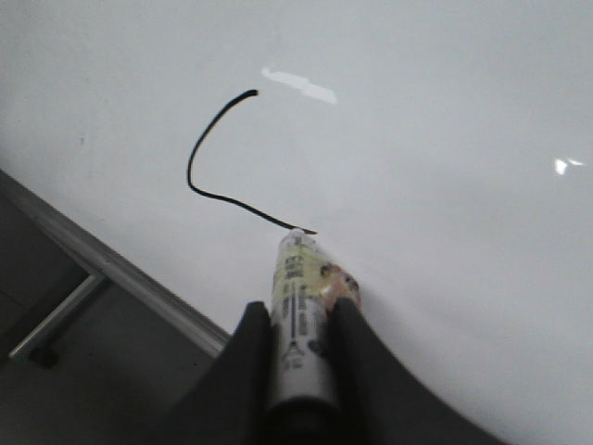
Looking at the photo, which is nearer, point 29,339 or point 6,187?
point 6,187

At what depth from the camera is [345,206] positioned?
0.664 feet

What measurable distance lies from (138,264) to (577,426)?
24.7cm

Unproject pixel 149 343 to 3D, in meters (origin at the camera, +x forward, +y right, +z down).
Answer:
(1.300, -0.429, 0.372)

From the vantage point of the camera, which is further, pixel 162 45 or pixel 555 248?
pixel 162 45

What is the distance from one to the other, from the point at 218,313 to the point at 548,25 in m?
0.21

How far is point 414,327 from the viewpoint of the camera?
193mm

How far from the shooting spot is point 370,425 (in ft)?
0.21

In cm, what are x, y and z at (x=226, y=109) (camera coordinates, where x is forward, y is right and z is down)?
(23.3, -3.8, -5.3)

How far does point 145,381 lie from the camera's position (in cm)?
124.0

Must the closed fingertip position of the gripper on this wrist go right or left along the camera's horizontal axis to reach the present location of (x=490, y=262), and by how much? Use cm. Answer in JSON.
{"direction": "right", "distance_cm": 7.1}

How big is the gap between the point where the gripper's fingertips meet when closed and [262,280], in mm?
122

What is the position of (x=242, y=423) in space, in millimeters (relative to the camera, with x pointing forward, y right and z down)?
(66, -8, 30)

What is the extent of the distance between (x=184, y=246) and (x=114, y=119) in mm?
94

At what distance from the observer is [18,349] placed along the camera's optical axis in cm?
126.1

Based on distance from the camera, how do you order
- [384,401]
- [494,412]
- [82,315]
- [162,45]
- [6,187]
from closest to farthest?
[384,401] → [494,412] → [162,45] → [6,187] → [82,315]

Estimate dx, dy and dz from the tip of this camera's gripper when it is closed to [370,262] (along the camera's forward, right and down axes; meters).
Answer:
(0.083, 0.030, -0.010)

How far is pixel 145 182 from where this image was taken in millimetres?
278

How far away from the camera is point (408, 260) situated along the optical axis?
0.622 feet

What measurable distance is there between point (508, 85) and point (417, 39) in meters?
0.04

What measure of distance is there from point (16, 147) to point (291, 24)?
0.28 meters

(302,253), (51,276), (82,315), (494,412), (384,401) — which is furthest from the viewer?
(82,315)

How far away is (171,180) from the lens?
0.26m

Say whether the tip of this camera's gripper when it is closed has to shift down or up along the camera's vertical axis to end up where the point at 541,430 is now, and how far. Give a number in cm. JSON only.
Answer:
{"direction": "down", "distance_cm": 4.9}

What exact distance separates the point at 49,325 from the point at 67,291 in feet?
0.34

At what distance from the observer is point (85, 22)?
28.7 centimetres

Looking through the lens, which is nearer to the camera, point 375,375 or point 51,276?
point 375,375
